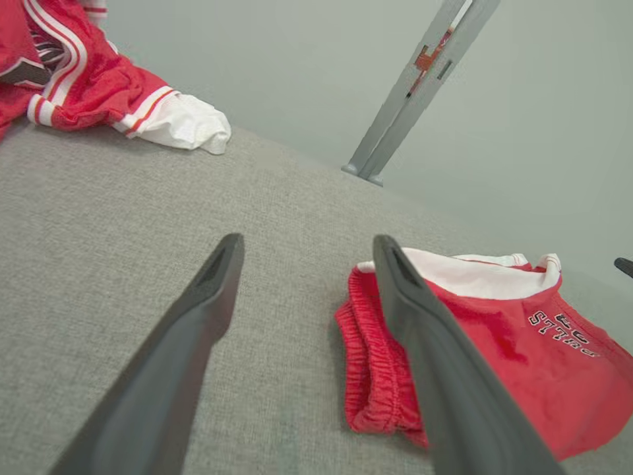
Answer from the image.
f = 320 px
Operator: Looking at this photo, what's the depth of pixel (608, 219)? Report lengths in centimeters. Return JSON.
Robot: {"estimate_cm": 77.6}
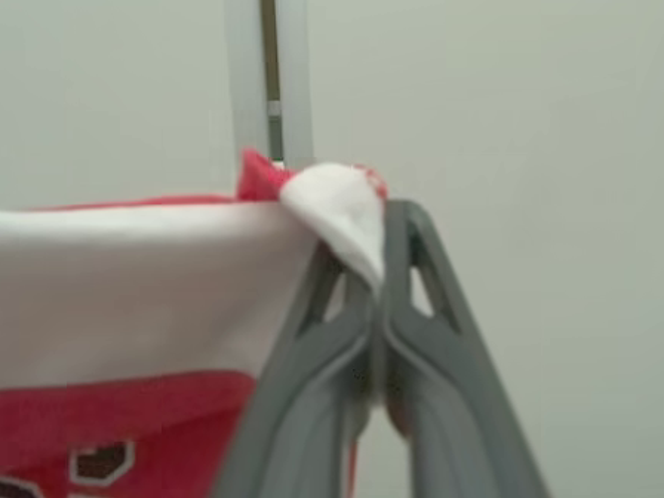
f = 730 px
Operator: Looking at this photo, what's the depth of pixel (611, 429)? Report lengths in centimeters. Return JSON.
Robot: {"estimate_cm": 76.5}
